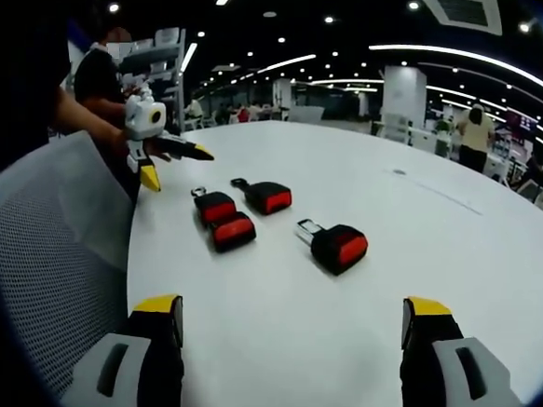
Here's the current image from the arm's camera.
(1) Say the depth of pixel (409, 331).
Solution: It's roughly 0.063m from the lens.
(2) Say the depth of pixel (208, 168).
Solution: It's roughly 0.530m from the lens.
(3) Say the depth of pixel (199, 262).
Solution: It's roughly 0.217m from the lens.
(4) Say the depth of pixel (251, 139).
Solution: It's roughly 0.885m from the lens.
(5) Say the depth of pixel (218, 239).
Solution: It's roughly 0.215m from the lens.
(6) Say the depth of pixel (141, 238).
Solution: It's roughly 0.254m from the lens.
